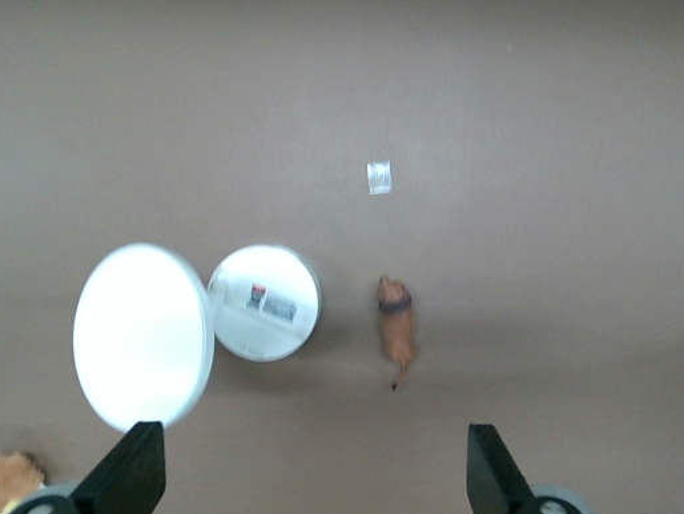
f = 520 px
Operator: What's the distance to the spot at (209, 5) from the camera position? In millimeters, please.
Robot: Maybe 554 mm.
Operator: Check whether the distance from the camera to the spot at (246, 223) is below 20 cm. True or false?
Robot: false
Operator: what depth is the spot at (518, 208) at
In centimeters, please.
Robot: The camera is 54.4 cm from the spot at (518, 208).
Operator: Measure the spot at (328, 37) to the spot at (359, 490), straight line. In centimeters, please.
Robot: About 49.6 cm, straight-line.
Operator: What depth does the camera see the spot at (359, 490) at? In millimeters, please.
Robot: 576 mm.
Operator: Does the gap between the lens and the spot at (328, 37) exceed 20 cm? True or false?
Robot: true
